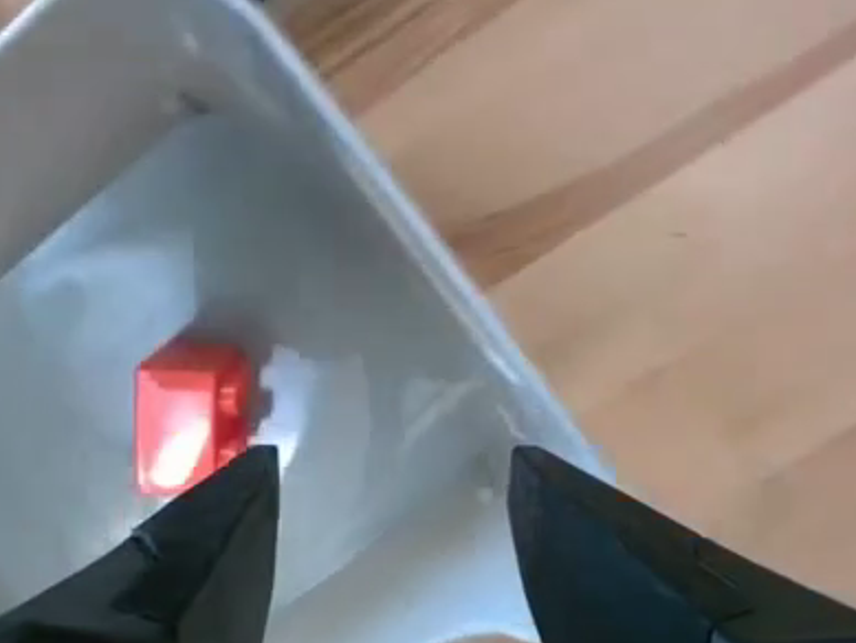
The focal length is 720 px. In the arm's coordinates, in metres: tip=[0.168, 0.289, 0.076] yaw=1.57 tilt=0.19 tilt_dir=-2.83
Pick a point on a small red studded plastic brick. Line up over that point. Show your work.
Small red studded plastic brick: pixel (194, 382)
Going straight down, the gripper lands at: (396, 373)
Gap right in the picture ≈ -0.047 m
Gap up in the picture ≈ 0.004 m
Picture right, in the arm's axes = (cos(yaw), sin(yaw)) = (cos(1.57), sin(1.57)) = (0.001, 1.000)
Picture up, in the arm's axes = (-sin(yaw), cos(yaw)) = (-1.000, 0.001)
Move = gap right * picture right + gap up * picture up = -0.047 * (0.001, 1.000) + 0.004 * (-1.000, 0.001) = (-0.004, -0.047) m
New position = tip + move = (0.168, 0.289) + (-0.004, -0.047) = (0.164, 0.242) m
Distance to move = sqrt((-0.004)^2 + (-0.047)^2) = 0.047 m
Lined up to begin with (within 0.02 m)? 0.047 >= 0.02, so no
